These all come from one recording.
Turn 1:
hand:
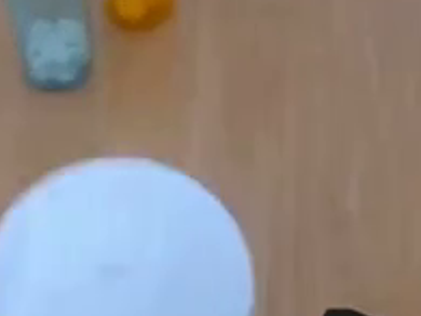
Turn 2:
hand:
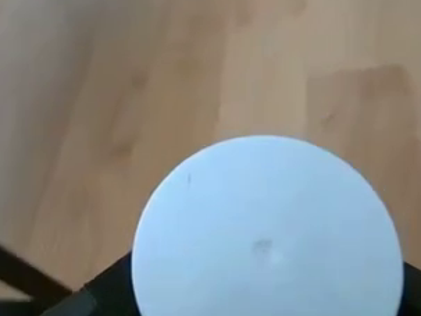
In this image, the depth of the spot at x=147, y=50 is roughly 293 millimeters.
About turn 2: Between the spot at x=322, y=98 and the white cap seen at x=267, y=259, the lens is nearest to the white cap seen at x=267, y=259.
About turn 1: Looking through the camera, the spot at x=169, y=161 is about 201 millimeters away.
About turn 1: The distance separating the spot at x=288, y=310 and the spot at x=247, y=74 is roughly 73 millimeters.
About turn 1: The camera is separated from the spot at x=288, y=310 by 183 millimeters.
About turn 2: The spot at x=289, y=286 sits 61 millimeters from the camera.
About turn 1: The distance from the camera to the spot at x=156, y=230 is 101 millimeters.
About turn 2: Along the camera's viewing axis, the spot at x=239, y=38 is 273 millimeters out.
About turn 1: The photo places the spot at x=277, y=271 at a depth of 188 millimeters.
